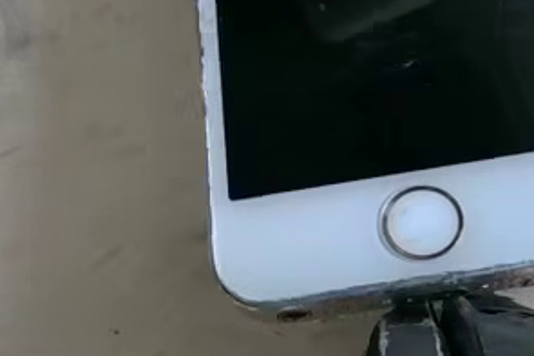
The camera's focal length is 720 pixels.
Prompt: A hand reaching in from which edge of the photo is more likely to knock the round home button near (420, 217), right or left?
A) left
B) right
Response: B

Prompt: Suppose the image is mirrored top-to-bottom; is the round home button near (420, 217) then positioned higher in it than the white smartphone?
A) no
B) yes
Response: B

